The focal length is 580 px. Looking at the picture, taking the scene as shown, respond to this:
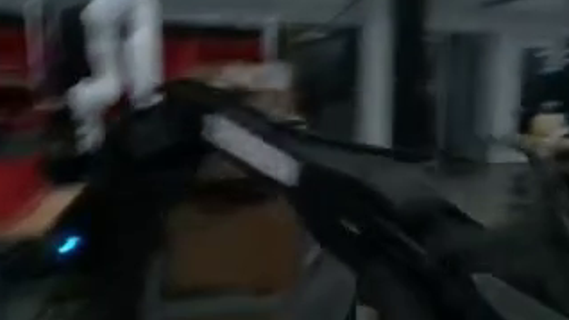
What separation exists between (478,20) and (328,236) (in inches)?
219.98

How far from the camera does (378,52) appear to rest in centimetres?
535.6

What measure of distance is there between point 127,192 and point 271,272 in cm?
198.3

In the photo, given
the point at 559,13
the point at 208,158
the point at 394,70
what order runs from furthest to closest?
the point at 559,13 > the point at 394,70 > the point at 208,158

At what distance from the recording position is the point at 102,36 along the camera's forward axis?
2216 millimetres

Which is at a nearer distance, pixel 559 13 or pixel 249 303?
pixel 249 303

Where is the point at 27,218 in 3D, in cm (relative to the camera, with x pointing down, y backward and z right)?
(21.9, -222.4, -91.5)

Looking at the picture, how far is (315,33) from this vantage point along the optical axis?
208.45 inches

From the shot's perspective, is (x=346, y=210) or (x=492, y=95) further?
(x=492, y=95)

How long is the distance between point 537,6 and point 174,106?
564.1 cm

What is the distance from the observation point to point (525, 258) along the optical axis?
289 mm

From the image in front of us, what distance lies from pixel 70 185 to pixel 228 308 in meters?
1.097

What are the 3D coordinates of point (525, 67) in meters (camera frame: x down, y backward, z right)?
(-0.908, -5.425, 2.334)

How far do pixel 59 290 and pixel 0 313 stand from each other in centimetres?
91.7

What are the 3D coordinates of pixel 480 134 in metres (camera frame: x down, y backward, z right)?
(-0.250, -5.548, 1.936)

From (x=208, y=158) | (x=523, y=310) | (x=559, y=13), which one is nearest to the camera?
(x=523, y=310)

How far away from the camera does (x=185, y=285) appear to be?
2387 mm

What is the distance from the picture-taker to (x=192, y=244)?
2.386m

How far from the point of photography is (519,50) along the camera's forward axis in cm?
541.4

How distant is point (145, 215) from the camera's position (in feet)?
1.823

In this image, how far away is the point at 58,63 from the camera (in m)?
4.086

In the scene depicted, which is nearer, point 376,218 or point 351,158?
point 376,218

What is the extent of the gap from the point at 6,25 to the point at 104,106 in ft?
7.153
